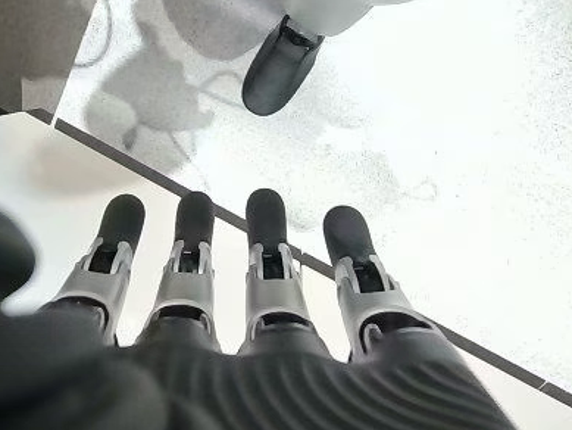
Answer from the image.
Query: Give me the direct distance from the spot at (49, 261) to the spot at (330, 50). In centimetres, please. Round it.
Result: Straight line: 42 centimetres.
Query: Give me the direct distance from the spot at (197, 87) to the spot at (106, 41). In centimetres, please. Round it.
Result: Straight line: 14 centimetres.
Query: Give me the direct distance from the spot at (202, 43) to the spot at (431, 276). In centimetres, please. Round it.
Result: Straight line: 45 centimetres.
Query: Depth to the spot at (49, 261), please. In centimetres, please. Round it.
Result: The spot at (49, 261) sits about 31 centimetres away.
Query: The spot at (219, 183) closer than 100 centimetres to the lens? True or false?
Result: True
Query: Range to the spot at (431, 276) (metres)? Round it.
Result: Approximately 0.66 metres.
